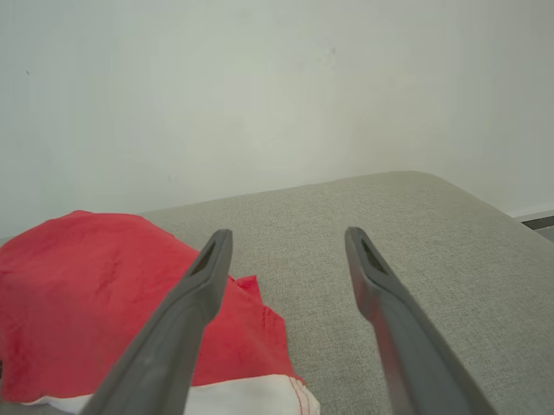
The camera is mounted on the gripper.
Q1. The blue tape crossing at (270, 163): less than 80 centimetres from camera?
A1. not in the image

